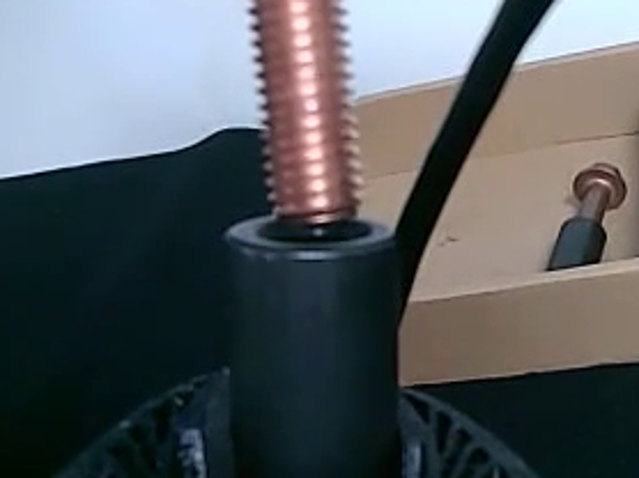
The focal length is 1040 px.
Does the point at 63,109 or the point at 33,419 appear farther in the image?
the point at 63,109

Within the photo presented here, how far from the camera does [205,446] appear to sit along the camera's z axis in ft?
0.38

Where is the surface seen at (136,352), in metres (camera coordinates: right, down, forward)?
(-0.078, 0.049, 0.447)

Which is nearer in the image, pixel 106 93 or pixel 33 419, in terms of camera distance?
pixel 33 419

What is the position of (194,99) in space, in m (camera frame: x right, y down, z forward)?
(-0.068, -0.076, 0.571)

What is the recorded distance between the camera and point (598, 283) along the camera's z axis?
1.068ft

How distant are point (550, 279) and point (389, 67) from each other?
0.22m

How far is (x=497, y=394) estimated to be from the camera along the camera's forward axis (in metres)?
0.36

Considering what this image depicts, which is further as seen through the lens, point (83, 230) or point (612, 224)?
point (83, 230)

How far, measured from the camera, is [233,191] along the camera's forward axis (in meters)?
0.54

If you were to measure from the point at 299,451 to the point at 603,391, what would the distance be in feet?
0.83

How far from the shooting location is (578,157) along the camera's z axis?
45.1 centimetres

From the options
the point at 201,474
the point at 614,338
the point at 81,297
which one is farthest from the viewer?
the point at 81,297

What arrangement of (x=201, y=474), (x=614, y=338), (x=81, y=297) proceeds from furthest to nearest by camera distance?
1. (x=81, y=297)
2. (x=614, y=338)
3. (x=201, y=474)

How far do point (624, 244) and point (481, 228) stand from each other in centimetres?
6.2

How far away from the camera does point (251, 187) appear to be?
1.753ft

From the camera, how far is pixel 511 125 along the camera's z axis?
18.21 inches

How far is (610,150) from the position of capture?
1.469 ft

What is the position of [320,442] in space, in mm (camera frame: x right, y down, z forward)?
(0, 22, 114)

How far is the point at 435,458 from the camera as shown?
11.3cm

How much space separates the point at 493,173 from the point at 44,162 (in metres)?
0.29

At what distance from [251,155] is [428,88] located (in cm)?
13.8

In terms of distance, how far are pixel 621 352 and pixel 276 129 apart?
261 mm
